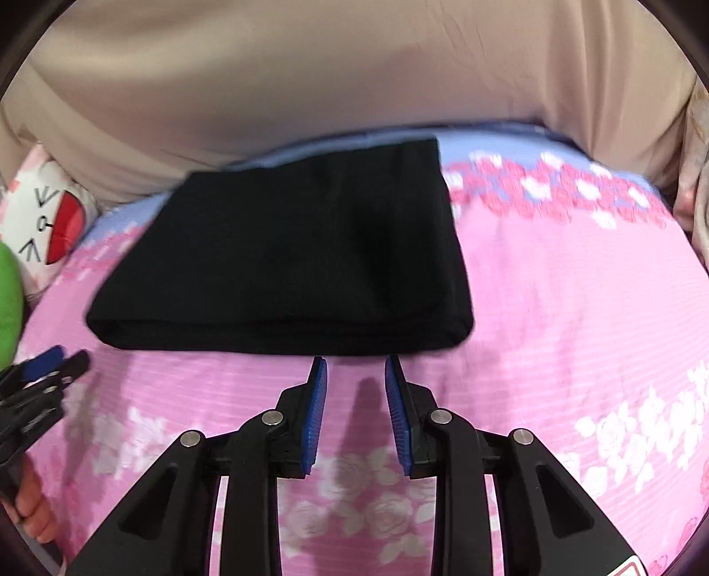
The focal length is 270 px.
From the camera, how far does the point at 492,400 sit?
0.109m

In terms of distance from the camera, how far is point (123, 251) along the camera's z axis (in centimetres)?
30.1

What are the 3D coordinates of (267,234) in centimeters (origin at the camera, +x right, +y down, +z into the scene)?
(-5.8, -4.1, 17.1)

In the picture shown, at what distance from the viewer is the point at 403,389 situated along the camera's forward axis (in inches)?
3.54

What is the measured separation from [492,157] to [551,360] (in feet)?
0.803

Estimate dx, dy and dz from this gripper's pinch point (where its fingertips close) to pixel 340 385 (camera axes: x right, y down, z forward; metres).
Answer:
(-0.009, 0.013, 0.018)

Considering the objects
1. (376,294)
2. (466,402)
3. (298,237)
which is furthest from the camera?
(298,237)

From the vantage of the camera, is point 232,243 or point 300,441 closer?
point 300,441

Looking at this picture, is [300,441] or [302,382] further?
[302,382]

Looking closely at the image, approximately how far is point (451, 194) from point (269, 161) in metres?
0.253

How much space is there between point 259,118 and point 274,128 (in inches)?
0.92

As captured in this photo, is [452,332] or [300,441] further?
[452,332]

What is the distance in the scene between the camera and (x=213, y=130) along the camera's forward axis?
0.267 m

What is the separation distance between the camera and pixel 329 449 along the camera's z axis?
12.4 cm

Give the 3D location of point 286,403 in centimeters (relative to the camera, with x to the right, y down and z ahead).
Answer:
(-2.3, 3.5, 8.3)

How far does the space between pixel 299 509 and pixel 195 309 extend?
13.2 cm

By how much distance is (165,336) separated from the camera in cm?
16.9

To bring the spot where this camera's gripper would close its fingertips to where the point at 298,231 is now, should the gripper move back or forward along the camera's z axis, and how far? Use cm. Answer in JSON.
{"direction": "forward", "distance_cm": 3.7}

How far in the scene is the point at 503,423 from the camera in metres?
0.100

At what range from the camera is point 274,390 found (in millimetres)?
160

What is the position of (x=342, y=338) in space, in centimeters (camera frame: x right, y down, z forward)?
(-0.7, 2.2, 14.5)

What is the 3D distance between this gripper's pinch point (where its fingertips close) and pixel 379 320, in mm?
28

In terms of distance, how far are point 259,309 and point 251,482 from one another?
0.348ft

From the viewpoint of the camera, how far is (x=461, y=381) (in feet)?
0.399

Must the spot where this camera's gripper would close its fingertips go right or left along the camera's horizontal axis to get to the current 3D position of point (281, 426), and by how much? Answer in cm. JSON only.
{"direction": "left", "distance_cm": 2.2}

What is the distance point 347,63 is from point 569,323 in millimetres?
305

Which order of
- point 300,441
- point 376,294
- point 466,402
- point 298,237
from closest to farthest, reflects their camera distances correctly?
point 300,441
point 466,402
point 376,294
point 298,237
